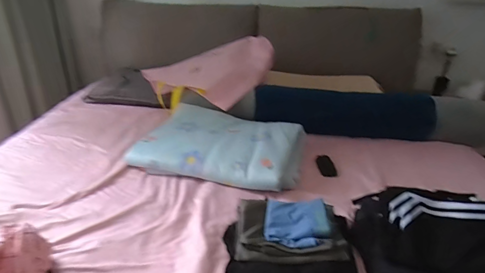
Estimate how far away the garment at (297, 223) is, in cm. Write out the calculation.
Opposite edges: (264, 223), (331, 223)
Actual span: about 15.3 cm
Span in pixels = 331 - 264 = 67 px
Focal length: about 320 px
Depth = focal length * actual span / span in pixels = 320 * 15.3 / 67 = 73.1 cm
